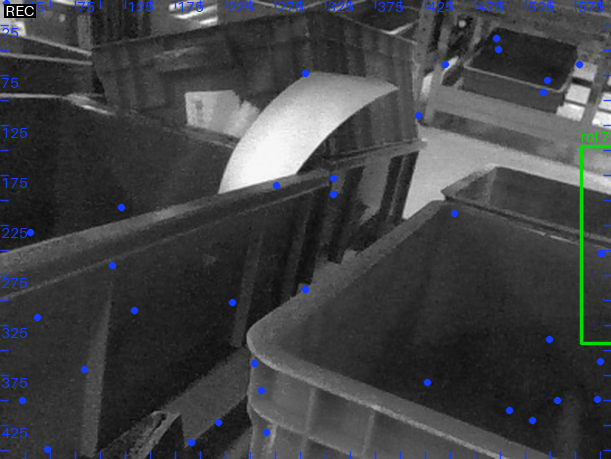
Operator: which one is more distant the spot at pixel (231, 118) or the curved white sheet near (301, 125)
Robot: The spot at pixel (231, 118)
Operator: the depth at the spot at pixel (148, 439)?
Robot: 9.1 centimetres
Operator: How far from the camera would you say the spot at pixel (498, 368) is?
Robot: 64.9 centimetres
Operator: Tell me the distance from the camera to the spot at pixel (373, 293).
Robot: 44.4 centimetres
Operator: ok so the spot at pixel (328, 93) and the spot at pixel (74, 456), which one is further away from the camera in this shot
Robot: The spot at pixel (328, 93)
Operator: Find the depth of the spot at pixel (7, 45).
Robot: 133.7 centimetres
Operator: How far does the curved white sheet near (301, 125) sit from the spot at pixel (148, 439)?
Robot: 58.9 centimetres
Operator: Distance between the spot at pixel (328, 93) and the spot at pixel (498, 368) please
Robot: 34.9 centimetres
